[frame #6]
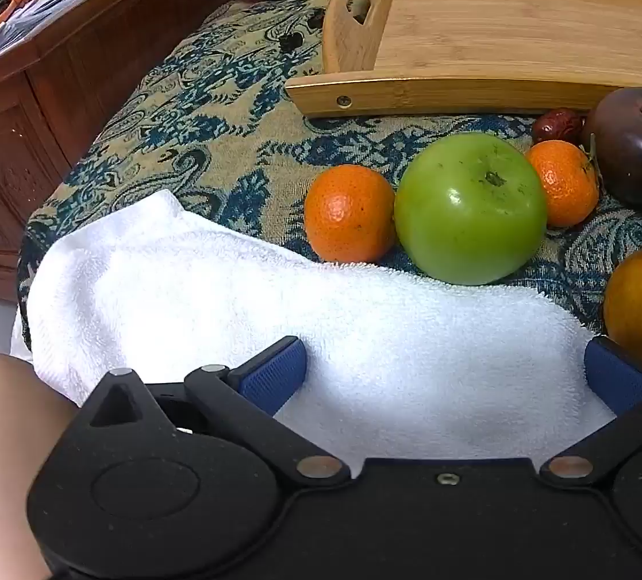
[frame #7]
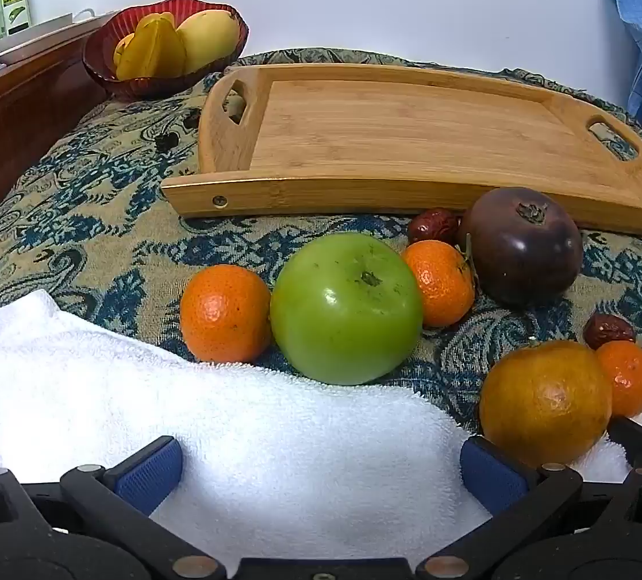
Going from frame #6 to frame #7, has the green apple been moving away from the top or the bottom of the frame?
The top
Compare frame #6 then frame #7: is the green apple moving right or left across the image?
Left
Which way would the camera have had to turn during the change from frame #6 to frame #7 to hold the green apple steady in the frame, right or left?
Left
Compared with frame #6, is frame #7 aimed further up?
Yes
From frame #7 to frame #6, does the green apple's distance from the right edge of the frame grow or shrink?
Shrink
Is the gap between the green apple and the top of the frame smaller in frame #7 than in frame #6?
No
